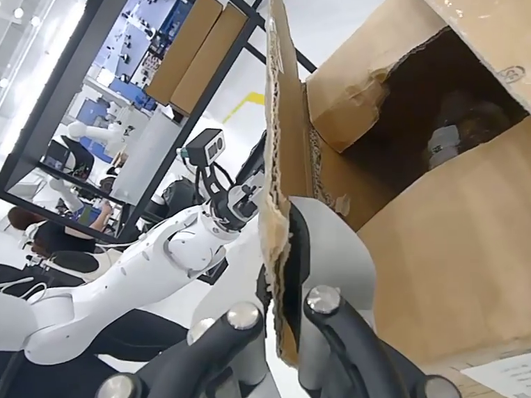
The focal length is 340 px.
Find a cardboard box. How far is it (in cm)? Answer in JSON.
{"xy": [230, 22], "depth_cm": 83.7}
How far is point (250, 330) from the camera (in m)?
0.08
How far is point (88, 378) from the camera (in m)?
0.81
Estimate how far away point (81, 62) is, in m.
0.84
